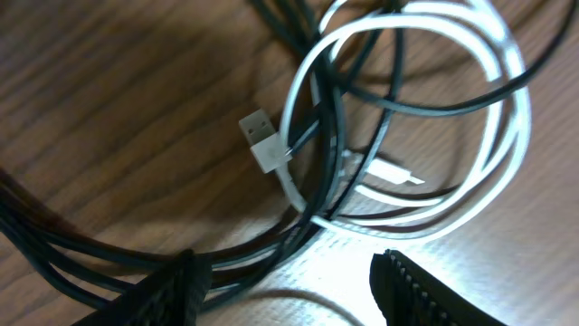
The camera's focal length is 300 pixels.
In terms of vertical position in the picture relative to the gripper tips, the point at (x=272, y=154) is further up.
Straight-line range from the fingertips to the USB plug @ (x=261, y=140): 0.059 m.
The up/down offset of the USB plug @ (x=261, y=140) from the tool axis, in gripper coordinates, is 0.023 m up.
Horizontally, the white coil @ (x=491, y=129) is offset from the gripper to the right.
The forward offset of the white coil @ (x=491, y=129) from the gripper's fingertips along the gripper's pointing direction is 0.065 m.
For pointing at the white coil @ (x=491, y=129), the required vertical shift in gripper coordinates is up.
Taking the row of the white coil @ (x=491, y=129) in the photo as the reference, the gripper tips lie below it.
